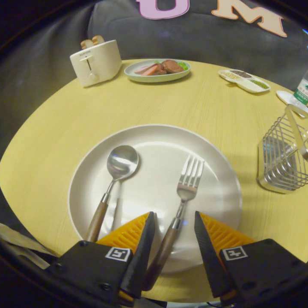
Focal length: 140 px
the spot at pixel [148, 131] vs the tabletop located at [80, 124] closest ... spot at pixel [148, 131]
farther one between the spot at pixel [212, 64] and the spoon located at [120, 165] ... spot at pixel [212, 64]
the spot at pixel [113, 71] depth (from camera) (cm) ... 37.4
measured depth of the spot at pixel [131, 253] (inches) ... 2.6
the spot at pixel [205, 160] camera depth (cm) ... 18.6
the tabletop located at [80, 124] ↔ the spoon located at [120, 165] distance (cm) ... 18.6
